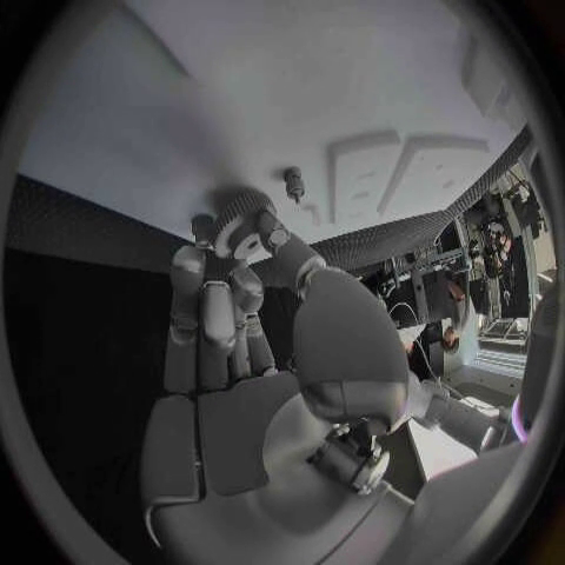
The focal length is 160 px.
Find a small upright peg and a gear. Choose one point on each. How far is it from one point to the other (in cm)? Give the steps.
Small upright peg: pixel (292, 181), depth ≈ 10.4 cm
Gear: pixel (241, 223), depth ≈ 12.3 cm
Offset in the image plane ≈ 4.4 cm
Depth offset = 12.3 − 10.4 = 1.9 cm
Straight-line distance = √(offset in the image plane² + depth offset²) = √(4.4² + 1.9²) = 4.8 cm
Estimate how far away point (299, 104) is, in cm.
6.1
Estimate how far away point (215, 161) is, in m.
0.085
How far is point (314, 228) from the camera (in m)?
0.210
